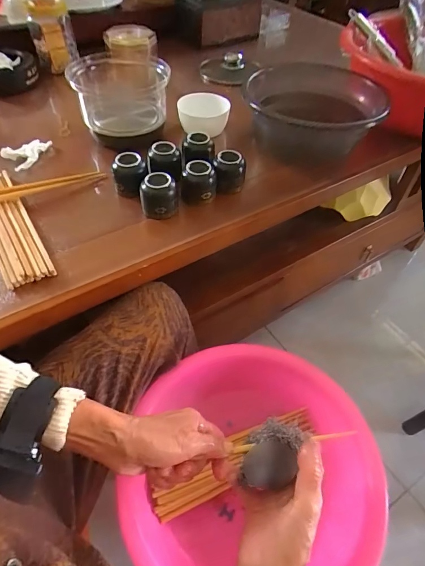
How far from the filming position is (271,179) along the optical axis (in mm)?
597

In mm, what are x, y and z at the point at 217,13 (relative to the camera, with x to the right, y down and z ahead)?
(13, -707, 926)

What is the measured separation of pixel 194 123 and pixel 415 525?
0.881m

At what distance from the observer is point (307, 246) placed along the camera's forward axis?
2.549ft

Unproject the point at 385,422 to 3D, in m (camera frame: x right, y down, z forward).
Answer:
(0.404, 0.326, 0.825)

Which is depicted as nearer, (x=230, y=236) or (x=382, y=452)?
(x=230, y=236)

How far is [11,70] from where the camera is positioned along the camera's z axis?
728mm

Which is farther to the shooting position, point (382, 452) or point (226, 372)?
point (382, 452)

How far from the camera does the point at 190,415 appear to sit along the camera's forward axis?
34.4 centimetres

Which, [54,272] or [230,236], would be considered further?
[230,236]

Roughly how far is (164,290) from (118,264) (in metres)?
0.068

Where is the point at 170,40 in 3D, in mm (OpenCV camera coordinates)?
(-112, -644, 935)

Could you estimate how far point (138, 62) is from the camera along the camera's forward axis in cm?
84.0

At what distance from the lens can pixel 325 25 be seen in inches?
44.49

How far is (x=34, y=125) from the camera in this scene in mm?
817

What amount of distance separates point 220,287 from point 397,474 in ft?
1.819

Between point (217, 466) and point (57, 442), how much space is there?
154mm

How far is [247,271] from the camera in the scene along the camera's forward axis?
697mm

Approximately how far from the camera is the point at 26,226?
1.562 feet

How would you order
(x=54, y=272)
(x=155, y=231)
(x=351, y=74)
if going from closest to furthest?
(x=54, y=272)
(x=155, y=231)
(x=351, y=74)

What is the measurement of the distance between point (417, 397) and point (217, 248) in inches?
27.30

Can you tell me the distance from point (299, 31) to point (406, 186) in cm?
70.0

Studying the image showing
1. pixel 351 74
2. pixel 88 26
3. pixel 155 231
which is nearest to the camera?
pixel 155 231
